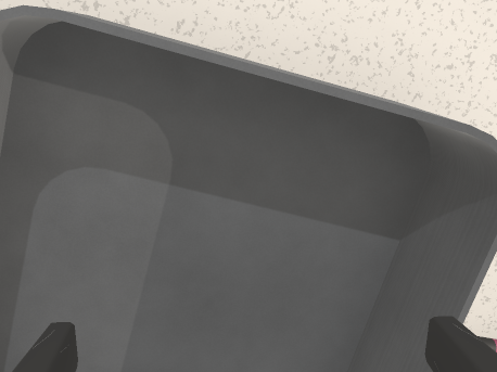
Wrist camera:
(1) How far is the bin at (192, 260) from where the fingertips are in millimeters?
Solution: 152 mm.
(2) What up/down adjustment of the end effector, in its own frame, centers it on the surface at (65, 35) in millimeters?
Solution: Up 66 mm.
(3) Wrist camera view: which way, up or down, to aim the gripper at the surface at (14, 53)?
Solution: Up.
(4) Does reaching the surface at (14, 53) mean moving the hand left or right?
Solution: Left.
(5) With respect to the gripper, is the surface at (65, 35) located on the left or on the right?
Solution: Left.
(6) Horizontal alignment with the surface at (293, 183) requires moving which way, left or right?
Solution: Right.
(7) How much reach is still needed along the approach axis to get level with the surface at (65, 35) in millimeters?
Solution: 140 mm.
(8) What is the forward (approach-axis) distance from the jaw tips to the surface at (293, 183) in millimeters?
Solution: 146 mm.
